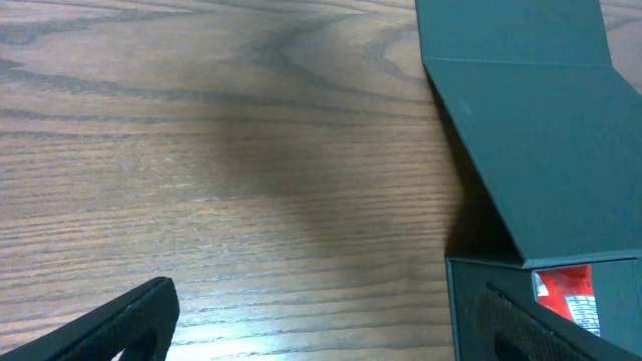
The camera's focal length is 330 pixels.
Query: If I wanted my jaws lined up with the box near (543, 104), how far would I slide sideways?
A. 7.3 in right
B. 7.3 in left
Result: A
Query: For the gripper to line up with the box near (543, 104), what vertical move in the tool frame is needed?
Result: 0.4 in up
Query: I need the approach-axis distance from the fingertips to the box near (543, 104).
A. 3.8 in
B. 8.0 in
Result: B
